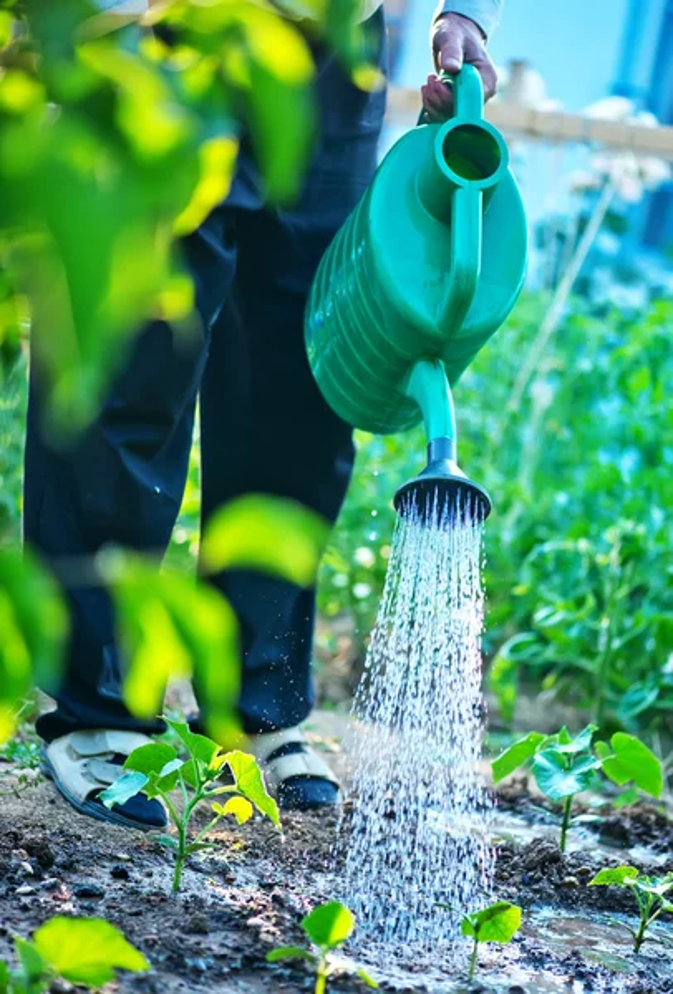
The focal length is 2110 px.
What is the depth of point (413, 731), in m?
2.232
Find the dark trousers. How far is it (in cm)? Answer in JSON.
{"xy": [234, 429], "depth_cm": 249.3}
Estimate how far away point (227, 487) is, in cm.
250.3
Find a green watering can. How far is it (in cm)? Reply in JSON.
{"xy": [421, 289], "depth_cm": 210.9}
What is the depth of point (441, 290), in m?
2.113
